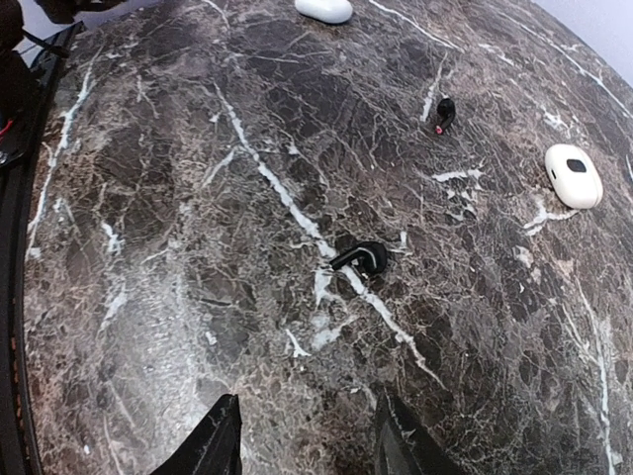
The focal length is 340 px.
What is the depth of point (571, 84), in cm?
27.0
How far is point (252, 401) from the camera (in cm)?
15.5
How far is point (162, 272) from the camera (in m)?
0.19
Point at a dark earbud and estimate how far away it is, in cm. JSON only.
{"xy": [370, 252], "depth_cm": 17.7}
